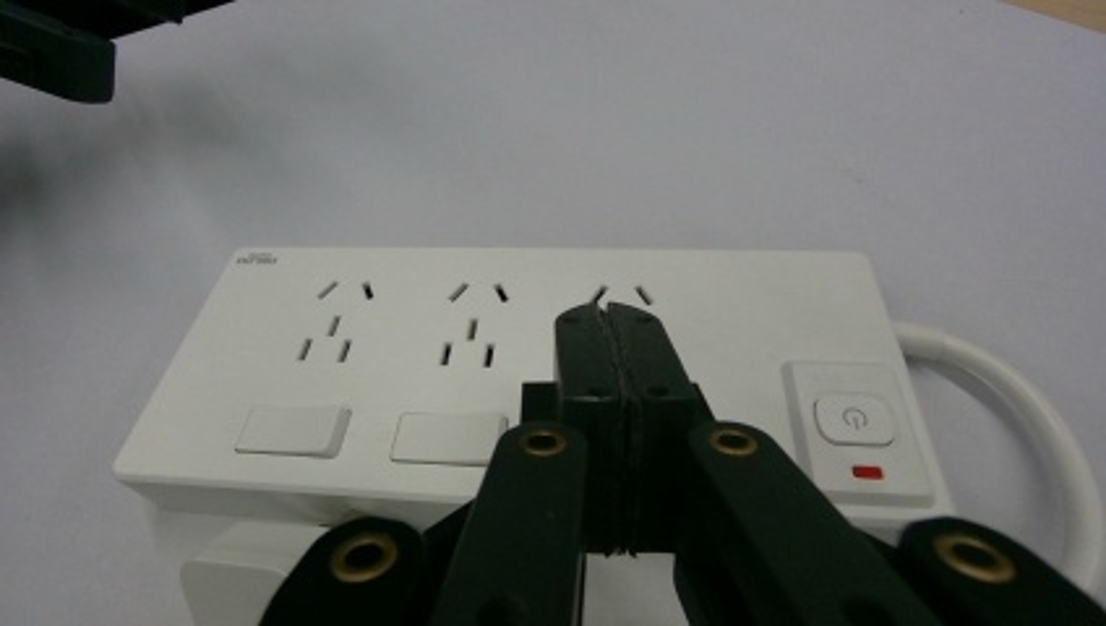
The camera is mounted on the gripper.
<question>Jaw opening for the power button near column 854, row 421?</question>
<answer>1.7 centimetres</answer>
